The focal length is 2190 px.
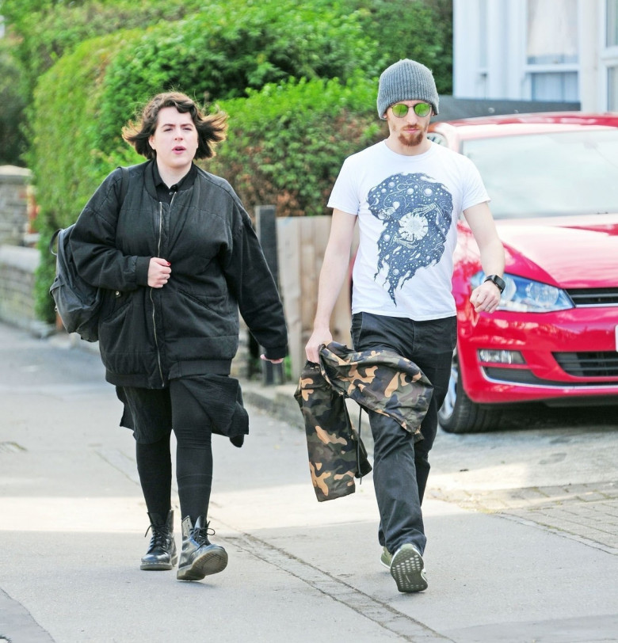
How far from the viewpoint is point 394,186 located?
759 cm

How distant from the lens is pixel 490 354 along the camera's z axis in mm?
11861

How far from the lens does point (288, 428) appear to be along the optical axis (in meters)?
14.6

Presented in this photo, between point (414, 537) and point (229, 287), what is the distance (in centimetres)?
144

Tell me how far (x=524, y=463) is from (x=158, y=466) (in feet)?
11.1

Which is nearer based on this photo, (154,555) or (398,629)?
(398,629)

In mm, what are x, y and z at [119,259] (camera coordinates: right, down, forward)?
(-681, -223, 7851)

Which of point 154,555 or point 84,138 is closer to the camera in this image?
point 154,555

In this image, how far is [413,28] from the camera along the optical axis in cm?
2510

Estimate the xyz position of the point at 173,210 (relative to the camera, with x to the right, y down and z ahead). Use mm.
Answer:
(-490, -404, 7932)

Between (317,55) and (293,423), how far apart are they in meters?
6.73

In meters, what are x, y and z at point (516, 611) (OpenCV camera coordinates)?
(0.67, 0.94, 7.06)

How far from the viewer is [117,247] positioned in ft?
26.2

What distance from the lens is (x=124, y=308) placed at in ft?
26.2

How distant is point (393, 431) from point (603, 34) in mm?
12596

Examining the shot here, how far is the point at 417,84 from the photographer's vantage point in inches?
298

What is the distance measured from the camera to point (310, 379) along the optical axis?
7.81 metres

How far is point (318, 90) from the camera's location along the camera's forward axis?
691 inches

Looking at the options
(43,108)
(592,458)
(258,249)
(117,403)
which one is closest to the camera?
(258,249)

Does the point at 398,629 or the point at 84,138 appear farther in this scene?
the point at 84,138

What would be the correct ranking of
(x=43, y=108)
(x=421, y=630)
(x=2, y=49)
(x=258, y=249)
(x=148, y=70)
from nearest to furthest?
(x=421, y=630), (x=258, y=249), (x=148, y=70), (x=43, y=108), (x=2, y=49)

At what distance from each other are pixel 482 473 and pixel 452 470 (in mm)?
339

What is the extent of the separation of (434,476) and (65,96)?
13309 mm
